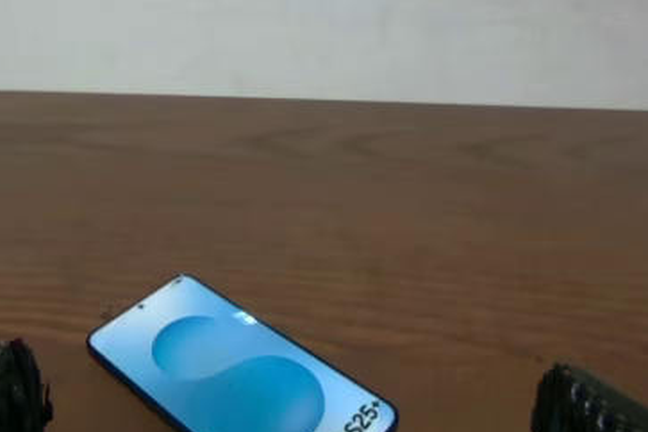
range to the phone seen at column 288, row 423 from gripper tips:
18.9cm
